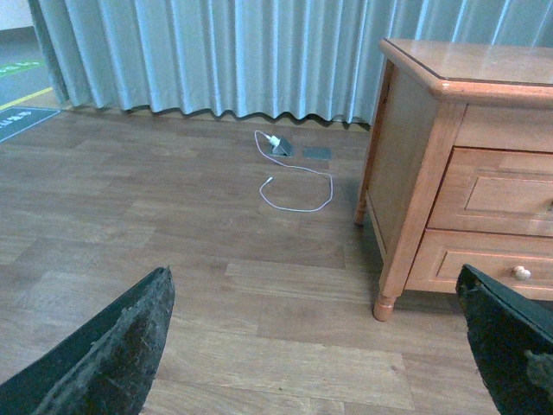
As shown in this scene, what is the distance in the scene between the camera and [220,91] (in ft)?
5.554

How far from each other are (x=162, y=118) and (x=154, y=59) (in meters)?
0.280

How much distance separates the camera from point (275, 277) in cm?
85.3

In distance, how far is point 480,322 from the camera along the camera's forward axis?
88 millimetres

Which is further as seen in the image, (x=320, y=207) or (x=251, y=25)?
(x=251, y=25)

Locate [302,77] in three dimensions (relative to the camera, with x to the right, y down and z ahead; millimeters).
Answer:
(125, -632, 1610)

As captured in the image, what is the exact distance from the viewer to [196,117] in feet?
5.846

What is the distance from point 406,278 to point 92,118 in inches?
66.17

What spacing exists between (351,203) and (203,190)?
50.0 centimetres

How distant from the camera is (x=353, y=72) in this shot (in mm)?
1590

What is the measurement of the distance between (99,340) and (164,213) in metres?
1.043

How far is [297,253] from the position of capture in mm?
930

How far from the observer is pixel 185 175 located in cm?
126.2

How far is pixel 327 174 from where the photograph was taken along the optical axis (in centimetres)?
131.7

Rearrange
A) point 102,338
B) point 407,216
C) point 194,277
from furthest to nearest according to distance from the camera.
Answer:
point 194,277 → point 407,216 → point 102,338

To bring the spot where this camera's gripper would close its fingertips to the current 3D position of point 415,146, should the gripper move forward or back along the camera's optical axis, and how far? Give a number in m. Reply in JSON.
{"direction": "forward", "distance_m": 0.450}

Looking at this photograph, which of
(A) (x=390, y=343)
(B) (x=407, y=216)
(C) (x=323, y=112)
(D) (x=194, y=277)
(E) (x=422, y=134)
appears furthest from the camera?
(C) (x=323, y=112)

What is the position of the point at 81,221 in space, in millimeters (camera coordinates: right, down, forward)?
(-574, 27, 1012)

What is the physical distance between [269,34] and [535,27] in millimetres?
1102

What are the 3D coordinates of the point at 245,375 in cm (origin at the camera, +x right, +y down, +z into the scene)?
(-5.6, 30.1, 63.5)

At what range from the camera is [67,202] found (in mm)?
1088

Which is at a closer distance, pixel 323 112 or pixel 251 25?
pixel 251 25

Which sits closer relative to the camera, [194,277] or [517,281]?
[517,281]

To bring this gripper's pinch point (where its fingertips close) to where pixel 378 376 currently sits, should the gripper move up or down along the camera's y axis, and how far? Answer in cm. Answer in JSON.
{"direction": "down", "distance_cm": 28.5}

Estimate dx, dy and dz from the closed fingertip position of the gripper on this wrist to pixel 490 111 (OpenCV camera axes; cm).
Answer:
(28.2, -15.9, 36.2)

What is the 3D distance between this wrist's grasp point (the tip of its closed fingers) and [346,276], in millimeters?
795

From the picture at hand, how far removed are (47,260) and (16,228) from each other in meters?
0.200
